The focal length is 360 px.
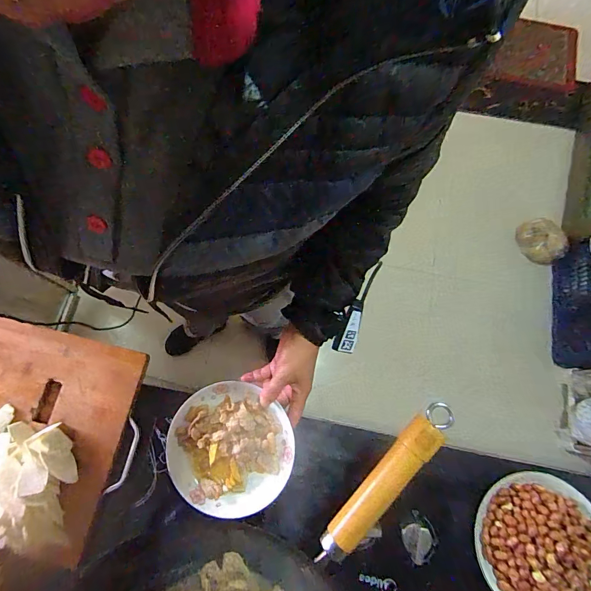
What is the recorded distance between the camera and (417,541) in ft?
1.60

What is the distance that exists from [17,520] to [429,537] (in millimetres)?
538

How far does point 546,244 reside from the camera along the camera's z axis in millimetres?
1416

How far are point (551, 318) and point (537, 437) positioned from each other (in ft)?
1.43

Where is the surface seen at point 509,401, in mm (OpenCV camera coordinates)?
(825, 414, 1442)

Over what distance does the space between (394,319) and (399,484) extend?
1.44m

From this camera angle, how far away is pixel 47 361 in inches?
20.68

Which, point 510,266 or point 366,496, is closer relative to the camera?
point 366,496

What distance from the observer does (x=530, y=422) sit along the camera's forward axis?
1.37 m

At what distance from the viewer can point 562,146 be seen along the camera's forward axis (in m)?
1.55

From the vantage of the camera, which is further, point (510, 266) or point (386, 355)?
point (386, 355)

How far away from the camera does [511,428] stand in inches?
55.33

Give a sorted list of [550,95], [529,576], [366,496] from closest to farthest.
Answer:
[366,496]
[529,576]
[550,95]

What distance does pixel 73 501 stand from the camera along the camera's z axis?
469 millimetres

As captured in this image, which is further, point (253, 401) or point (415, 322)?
point (415, 322)

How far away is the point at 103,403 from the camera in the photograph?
0.52m

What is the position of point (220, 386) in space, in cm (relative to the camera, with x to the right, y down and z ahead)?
(-11.1, 13.4, 51.8)

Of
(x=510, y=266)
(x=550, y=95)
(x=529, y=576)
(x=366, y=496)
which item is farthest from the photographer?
(x=550, y=95)

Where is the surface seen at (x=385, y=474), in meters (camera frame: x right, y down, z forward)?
(0.092, 0.186, 0.374)

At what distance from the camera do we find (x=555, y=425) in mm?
1313

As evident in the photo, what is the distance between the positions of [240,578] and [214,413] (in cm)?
19.7

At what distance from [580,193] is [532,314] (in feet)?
1.58

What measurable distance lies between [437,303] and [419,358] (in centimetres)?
26.3
